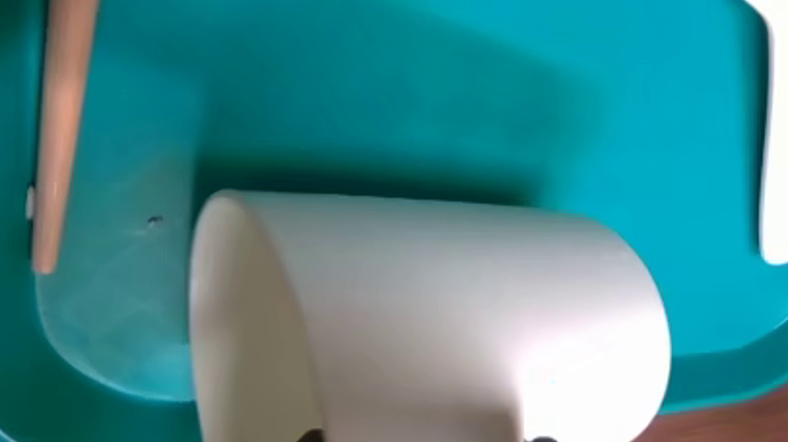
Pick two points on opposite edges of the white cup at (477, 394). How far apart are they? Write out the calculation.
Real size ≈ 10.2 cm
Edge pixels: (196, 385), (658, 401)
Apparent size = sqrt((658 - 196)^2 + (401 - 385)^2) = 462 px
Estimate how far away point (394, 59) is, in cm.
13.0
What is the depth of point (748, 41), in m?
0.164
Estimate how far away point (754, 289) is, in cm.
23.8
